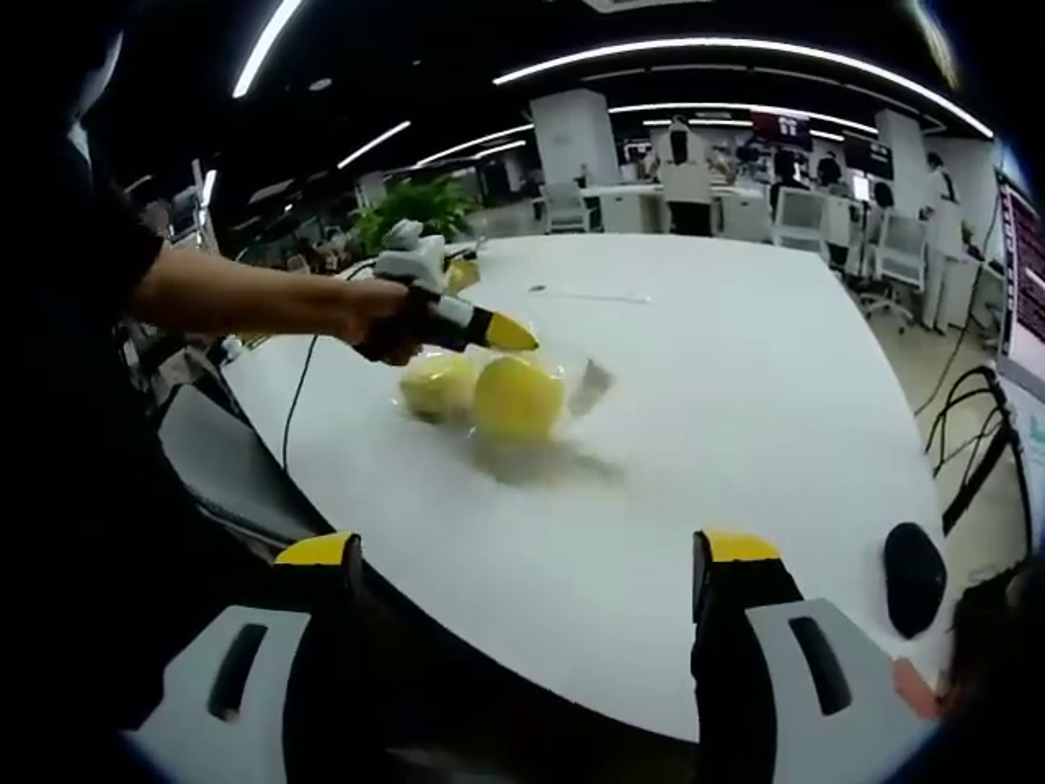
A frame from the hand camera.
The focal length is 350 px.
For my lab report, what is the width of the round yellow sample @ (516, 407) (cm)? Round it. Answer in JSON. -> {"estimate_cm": 8}
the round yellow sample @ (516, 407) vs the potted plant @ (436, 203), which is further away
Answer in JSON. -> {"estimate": "potted plant"}
